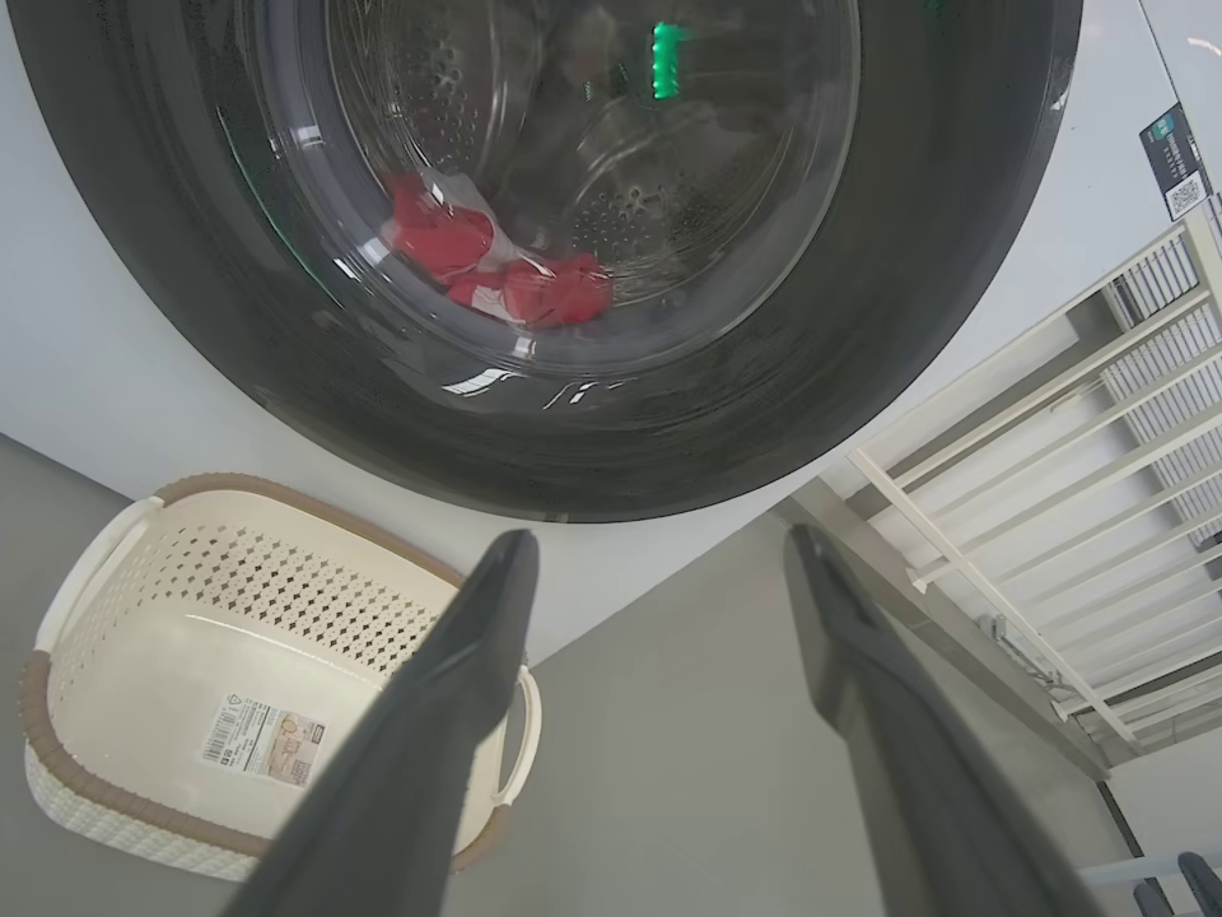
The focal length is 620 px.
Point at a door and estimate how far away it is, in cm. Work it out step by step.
Position in the image: (927, 319)
Endpoints: (124, 261), (1003, 261)
Size in pixels = 1003 - 124 = 879 px
True size ≈ 47.4 cm
Distance from the camera = focal length * true size / size in pixels = 620 * 47.4 / 879 = 33.4 cm
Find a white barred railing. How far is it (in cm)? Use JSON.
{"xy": [1116, 508], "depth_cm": 170.1}
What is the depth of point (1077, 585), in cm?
189.2
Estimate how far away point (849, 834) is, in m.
1.013
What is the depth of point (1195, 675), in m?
2.215
